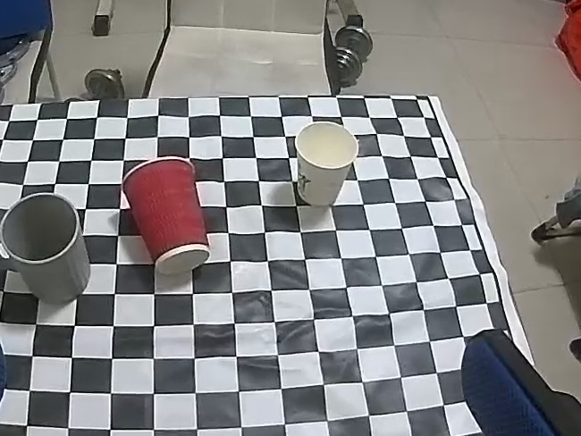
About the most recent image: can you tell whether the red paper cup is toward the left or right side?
left

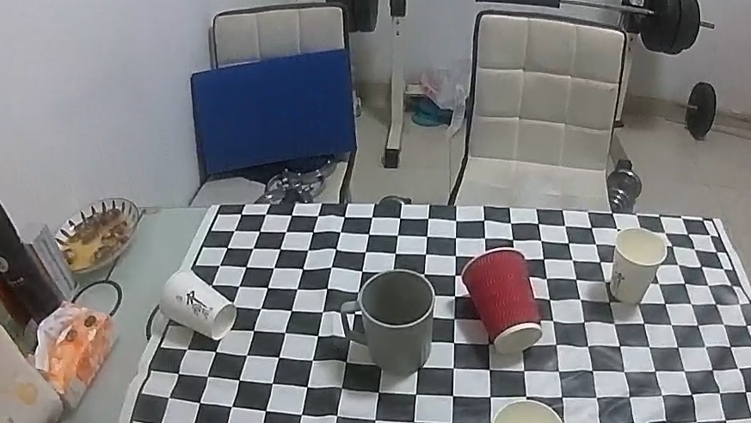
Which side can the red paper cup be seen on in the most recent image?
right

